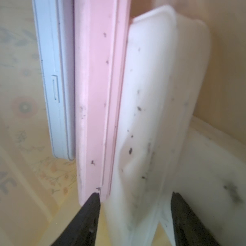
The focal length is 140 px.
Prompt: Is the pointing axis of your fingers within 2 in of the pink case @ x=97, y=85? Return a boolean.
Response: False

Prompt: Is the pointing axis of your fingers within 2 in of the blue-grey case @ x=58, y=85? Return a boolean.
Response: False

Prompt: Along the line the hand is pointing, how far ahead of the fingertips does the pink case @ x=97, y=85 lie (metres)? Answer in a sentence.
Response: Along the gripper's pointing direction, the pink case @ x=97, y=85 lies ahead of the fingertips by 0.034 m.

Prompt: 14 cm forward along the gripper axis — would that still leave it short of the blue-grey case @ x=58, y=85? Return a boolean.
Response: False

